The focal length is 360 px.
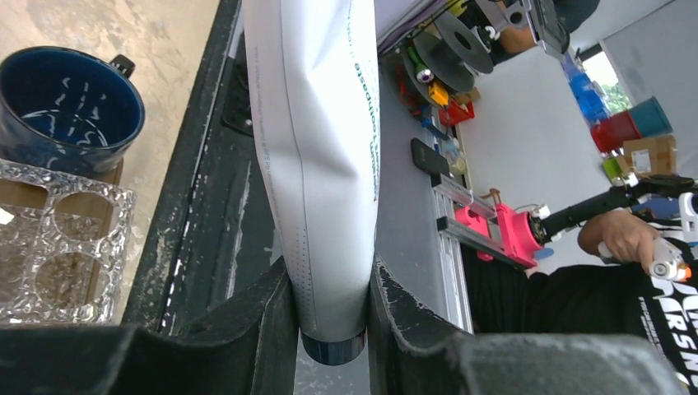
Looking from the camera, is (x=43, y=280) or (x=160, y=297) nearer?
(x=43, y=280)

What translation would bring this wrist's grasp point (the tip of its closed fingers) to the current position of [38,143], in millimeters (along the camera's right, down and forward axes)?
(-211, -63, 95)

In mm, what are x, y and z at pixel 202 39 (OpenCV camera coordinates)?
(-224, -235, 520)

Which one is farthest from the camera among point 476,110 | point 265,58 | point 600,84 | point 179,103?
point 476,110

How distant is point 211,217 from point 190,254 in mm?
51

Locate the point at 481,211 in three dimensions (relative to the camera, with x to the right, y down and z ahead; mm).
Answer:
(337, 32, 932)

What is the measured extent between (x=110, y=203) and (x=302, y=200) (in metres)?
0.241

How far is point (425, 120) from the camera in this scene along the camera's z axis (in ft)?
2.953

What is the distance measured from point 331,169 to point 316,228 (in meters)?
0.018

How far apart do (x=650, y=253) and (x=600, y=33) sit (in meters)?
2.588

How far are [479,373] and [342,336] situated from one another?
0.310ft

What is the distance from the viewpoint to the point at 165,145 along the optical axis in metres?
0.421

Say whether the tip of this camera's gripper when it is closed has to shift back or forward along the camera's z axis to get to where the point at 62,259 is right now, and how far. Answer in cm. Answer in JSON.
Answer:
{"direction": "forward", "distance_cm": 8.2}

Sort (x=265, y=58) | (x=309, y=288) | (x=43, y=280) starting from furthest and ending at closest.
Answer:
(x=43, y=280), (x=309, y=288), (x=265, y=58)

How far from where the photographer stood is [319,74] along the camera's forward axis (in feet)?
0.239

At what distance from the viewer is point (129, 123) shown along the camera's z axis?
0.306m

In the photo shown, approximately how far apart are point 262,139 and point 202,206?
0.375 metres

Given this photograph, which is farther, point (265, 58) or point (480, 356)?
point (265, 58)

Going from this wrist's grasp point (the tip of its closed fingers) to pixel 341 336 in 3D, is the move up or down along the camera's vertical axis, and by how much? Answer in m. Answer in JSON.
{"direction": "down", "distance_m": 0.021}

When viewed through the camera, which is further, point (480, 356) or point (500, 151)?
point (500, 151)

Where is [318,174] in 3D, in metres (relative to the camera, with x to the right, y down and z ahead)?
(-0.009, -0.006, 0.086)

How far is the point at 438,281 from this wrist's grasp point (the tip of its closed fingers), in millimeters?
601

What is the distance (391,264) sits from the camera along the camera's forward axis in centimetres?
62.3

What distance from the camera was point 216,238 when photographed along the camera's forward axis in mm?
419

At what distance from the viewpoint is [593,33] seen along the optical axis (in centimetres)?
256.7

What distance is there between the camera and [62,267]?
0.752 feet

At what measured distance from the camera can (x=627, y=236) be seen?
743mm
